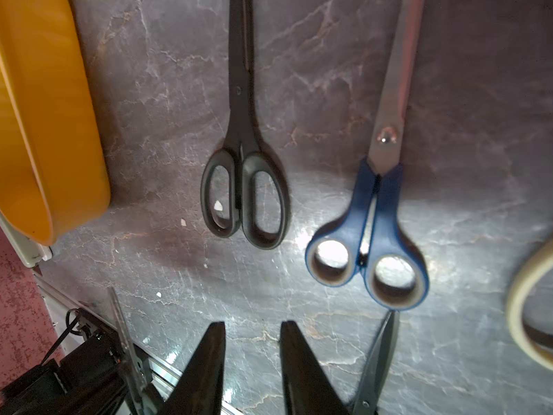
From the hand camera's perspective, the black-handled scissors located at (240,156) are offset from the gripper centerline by 4.4 cm up.
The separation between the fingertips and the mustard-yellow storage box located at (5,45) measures 24.4 cm.
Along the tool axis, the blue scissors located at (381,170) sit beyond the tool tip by 5.1 cm.
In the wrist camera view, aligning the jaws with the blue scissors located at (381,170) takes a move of 6.7 cm right and 4.9 cm up.
